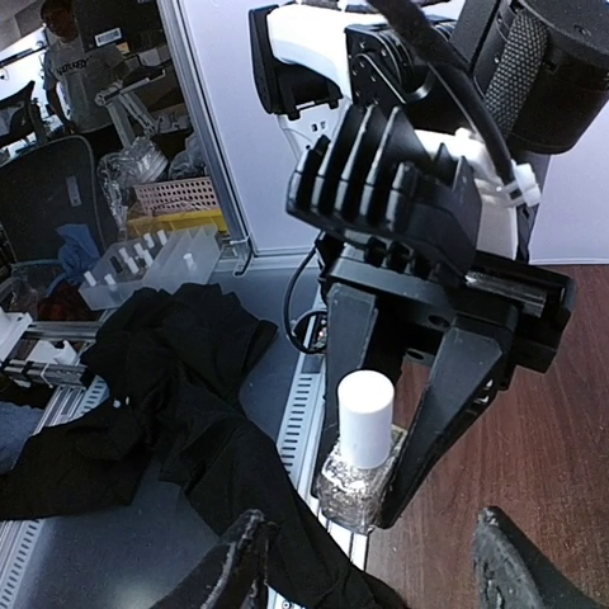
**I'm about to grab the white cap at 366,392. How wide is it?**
It's about 14 mm across.

